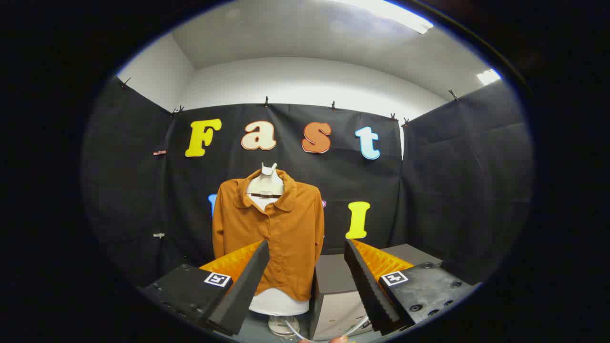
depth separation the point at (278, 196) to the point at (208, 237): 10 inches
distance from the point at (278, 196) to the orange-brown shirt at pixel (269, 236): 7 inches
viewer distance to the orange-brown shirt at pixel (269, 236): 20 inches
line length the white dress form at pixel (265, 183) to the point at (286, 132): 23 inches
